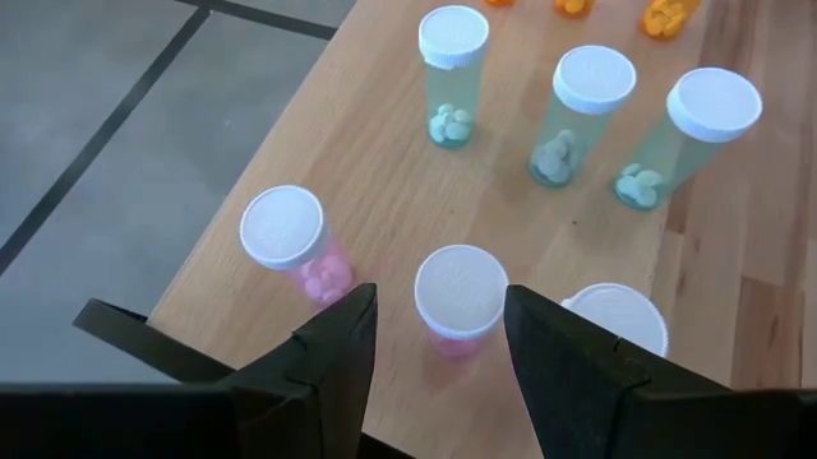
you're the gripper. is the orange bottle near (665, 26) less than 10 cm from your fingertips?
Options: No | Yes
No

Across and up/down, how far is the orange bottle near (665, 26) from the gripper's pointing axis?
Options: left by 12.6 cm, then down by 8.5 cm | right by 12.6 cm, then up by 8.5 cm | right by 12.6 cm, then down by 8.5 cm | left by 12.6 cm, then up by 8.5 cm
right by 12.6 cm, then up by 8.5 cm

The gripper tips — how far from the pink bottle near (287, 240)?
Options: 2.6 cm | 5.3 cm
5.3 cm

